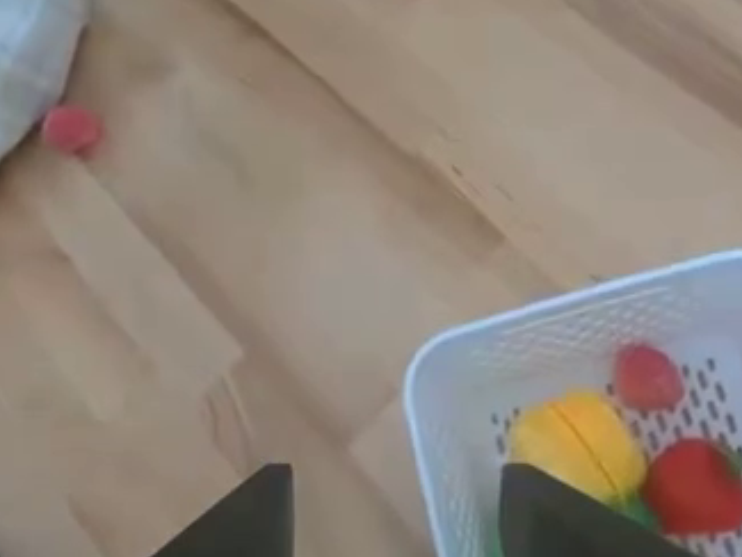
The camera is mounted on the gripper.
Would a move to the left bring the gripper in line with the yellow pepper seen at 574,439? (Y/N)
N
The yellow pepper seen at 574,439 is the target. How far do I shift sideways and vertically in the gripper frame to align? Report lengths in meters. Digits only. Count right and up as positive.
0.087, -0.080
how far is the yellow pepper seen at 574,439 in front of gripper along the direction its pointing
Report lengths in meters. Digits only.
0.177
